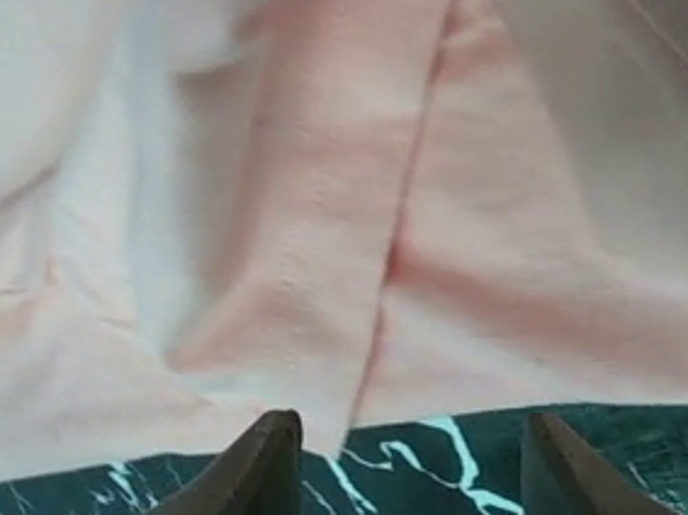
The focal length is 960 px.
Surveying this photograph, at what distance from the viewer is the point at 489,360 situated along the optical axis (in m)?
0.22

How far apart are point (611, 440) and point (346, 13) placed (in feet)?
0.36

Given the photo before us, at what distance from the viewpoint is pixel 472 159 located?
0.641 feet

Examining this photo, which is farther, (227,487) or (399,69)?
(399,69)

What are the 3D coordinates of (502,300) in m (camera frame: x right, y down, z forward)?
(0.035, 0.010, 0.209)

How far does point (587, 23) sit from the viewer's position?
16.1cm

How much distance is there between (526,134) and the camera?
18.4cm

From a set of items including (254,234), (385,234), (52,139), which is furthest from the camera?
(52,139)

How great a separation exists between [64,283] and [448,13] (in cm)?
18.4

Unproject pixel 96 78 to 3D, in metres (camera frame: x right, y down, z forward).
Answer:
(-0.064, -0.046, 0.254)

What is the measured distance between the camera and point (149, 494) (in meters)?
0.37

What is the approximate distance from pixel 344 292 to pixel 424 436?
1.86 inches

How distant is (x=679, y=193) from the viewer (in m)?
0.17

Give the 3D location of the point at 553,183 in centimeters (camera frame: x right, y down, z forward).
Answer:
(4.1, -1.5, 18.6)

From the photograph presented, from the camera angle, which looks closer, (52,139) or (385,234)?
(385,234)

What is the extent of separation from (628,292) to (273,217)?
0.09 metres

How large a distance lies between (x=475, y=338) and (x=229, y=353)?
7.3 cm

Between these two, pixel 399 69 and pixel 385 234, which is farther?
pixel 385 234

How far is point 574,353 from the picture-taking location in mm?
204

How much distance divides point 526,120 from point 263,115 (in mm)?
68

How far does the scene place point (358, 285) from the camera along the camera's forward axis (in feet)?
0.76

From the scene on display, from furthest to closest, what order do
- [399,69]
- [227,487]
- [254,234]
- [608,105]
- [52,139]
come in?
[52,139], [254,234], [399,69], [608,105], [227,487]

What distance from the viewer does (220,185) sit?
0.20 m
